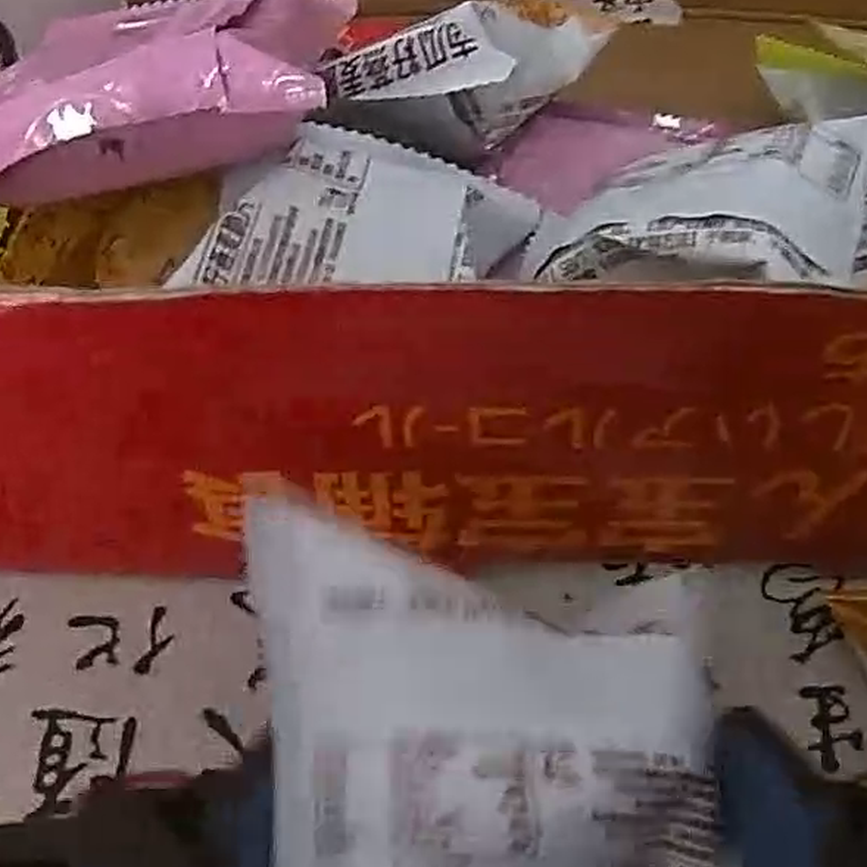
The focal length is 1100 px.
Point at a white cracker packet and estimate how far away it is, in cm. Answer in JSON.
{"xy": [479, 770], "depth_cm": 13.7}
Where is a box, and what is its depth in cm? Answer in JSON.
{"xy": [479, 418], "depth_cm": 15.2}
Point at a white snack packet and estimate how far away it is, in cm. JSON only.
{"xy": [749, 206], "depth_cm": 16.0}
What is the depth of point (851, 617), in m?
0.174
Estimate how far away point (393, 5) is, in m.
0.330
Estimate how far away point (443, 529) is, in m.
0.173
